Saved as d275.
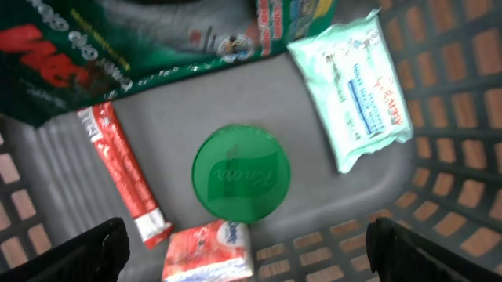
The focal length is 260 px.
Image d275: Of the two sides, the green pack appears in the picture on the right.
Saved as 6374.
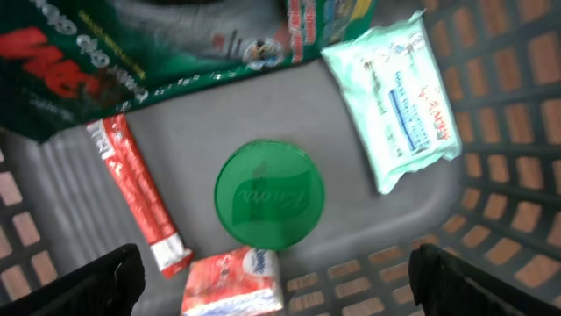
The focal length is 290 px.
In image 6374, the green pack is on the right.
